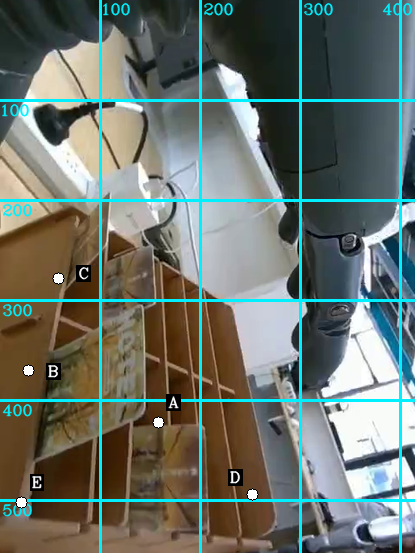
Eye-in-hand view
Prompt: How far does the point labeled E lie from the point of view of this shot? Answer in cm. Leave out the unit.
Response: 13.7

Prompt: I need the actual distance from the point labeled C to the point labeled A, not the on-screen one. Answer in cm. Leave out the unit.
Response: 10.1

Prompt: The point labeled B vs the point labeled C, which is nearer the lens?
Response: point labeled B

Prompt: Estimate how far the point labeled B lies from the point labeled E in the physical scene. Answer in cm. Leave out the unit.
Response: 5.9

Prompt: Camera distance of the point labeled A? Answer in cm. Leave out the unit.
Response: 21.4

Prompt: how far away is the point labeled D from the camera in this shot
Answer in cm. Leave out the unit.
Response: 24.1

